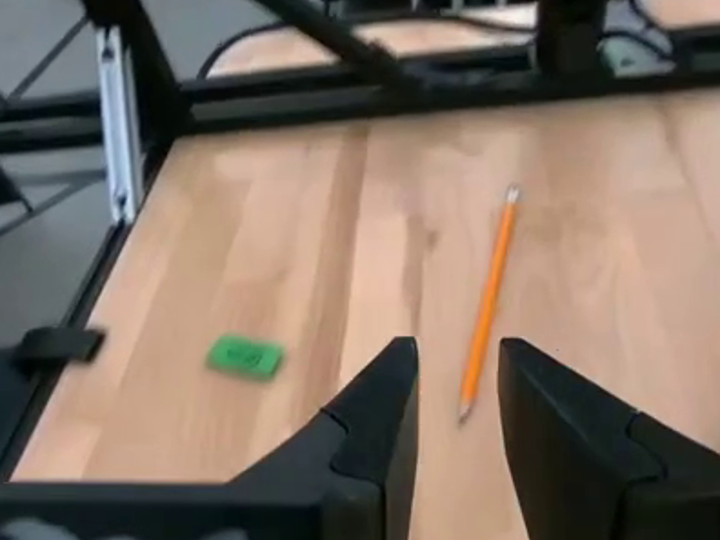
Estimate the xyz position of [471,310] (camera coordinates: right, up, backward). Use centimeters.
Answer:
(6.9, -2.5, -35.9)

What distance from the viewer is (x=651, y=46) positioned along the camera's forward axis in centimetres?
46.5

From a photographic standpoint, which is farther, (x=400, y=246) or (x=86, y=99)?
(x=86, y=99)

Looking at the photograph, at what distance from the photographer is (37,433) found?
1.178 ft

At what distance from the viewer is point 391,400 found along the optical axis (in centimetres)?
7.8

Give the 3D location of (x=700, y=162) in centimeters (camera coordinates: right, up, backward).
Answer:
(24.7, 7.8, -40.7)

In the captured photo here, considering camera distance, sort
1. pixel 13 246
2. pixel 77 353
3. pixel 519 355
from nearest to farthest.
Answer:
1. pixel 519 355
2. pixel 77 353
3. pixel 13 246

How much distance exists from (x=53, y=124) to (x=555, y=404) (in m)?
0.607

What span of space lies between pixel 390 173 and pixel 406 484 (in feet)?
1.296

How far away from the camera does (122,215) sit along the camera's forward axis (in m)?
0.479

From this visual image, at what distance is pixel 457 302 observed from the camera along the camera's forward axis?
36.6cm

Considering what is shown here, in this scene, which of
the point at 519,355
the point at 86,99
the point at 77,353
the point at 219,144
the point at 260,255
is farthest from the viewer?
the point at 86,99

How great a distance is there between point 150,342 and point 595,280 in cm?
28.7

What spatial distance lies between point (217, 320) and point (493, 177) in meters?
0.225

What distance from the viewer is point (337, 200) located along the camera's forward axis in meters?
0.450

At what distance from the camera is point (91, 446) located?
1.136 feet

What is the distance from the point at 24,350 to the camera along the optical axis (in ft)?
1.295

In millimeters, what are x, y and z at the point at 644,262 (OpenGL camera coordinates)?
(180, 5, -359)

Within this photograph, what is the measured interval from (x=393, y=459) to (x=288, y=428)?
27.7cm

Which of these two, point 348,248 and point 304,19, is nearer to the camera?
point 348,248

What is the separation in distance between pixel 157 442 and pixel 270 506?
1.098 ft

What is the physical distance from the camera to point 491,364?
0.332 m

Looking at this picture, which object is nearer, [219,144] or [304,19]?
[304,19]
